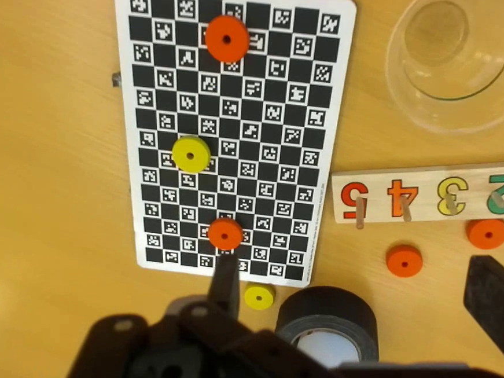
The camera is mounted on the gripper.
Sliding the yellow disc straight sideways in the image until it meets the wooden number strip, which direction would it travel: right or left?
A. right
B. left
A
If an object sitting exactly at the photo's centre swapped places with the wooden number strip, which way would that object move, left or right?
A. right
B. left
A
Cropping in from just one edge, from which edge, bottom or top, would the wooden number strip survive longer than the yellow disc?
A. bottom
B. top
B
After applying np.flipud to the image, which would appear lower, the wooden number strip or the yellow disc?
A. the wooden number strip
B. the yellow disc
B
